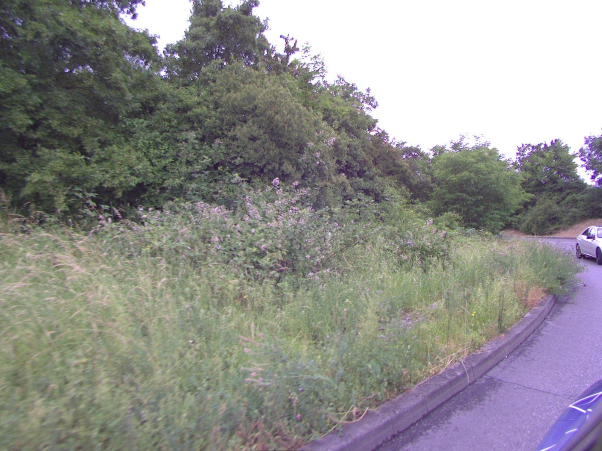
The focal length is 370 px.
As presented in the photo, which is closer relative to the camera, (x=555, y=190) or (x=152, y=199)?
(x=152, y=199)

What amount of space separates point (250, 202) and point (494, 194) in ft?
47.5

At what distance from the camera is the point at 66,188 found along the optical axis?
22.4 ft

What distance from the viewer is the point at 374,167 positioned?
1751 cm

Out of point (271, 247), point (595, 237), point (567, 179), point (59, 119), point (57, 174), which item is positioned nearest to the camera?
point (271, 247)

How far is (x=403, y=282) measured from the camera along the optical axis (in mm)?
7642

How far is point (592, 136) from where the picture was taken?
37037 mm

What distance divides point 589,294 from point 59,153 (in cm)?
1202

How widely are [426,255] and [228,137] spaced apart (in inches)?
214

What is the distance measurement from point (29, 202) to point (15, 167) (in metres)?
1.00

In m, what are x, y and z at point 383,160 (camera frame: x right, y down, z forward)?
(4.12, -3.19, 19.10)

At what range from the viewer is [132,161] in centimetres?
794

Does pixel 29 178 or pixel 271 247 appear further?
pixel 29 178

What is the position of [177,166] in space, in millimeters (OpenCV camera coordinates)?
(-2937, -1355, 8694)

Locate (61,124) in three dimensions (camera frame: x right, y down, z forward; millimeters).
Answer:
(-5033, -2042, 7584)

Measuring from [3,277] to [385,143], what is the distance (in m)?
18.1

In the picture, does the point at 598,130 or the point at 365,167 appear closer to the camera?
the point at 365,167

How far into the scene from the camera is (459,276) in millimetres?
8372

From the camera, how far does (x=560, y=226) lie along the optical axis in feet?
126

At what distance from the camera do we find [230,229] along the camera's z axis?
19.7 feet

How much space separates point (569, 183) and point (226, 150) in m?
44.4

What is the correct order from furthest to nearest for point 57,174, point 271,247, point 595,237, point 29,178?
point 595,237 > point 57,174 > point 29,178 > point 271,247

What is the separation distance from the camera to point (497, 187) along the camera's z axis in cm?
1696
